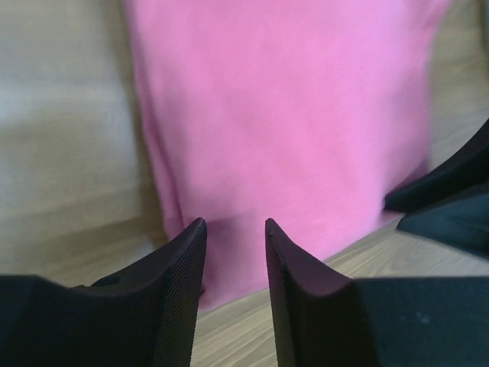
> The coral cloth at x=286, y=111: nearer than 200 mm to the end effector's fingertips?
Yes.
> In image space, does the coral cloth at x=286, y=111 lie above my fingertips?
Yes.
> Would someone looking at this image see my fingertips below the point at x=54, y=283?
No.
